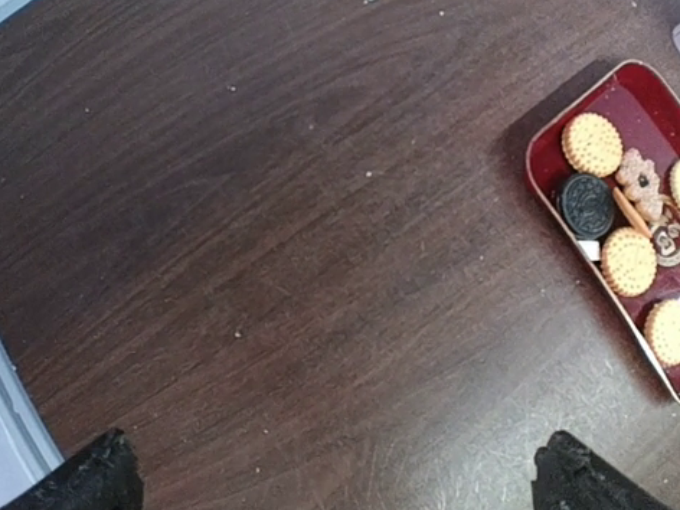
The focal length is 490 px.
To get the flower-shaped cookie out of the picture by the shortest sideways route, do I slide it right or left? right
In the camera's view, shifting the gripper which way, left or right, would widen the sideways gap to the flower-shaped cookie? left
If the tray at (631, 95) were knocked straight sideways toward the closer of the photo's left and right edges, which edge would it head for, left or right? right
